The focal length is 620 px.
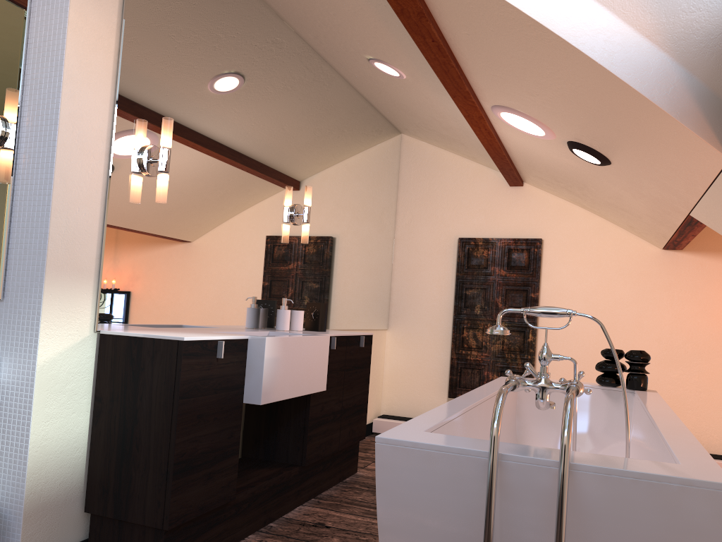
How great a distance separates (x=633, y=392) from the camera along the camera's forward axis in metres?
3.22

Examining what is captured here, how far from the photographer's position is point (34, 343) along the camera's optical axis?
2018mm

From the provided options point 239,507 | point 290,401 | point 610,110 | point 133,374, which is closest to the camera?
point 133,374

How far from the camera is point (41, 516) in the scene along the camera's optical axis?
2.08 metres

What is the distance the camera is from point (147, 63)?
2.41 metres

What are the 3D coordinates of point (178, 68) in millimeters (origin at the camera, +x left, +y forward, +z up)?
(757, 2584, 939)

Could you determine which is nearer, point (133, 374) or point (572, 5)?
point (572, 5)

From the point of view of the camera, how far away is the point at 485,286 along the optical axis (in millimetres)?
4907

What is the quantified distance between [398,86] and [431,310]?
77.8 inches

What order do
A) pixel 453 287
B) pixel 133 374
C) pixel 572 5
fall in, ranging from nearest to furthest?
pixel 572 5 < pixel 133 374 < pixel 453 287

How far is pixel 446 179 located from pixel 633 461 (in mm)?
3913

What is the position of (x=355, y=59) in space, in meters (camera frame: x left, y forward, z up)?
(0.03, 3.56, 1.35)

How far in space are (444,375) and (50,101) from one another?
3.66 metres

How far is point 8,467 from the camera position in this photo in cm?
204

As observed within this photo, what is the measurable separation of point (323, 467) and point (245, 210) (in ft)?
4.61

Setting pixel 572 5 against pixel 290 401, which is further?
pixel 290 401

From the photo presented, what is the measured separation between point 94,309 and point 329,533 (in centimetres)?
139

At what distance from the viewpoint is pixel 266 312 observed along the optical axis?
3.33 metres

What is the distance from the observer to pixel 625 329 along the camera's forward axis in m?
4.57

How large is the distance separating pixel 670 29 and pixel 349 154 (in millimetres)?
2518

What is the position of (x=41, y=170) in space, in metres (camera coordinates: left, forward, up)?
(1.05, 2.06, 0.41)

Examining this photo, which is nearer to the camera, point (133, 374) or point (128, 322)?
point (133, 374)

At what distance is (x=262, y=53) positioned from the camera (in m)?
3.20
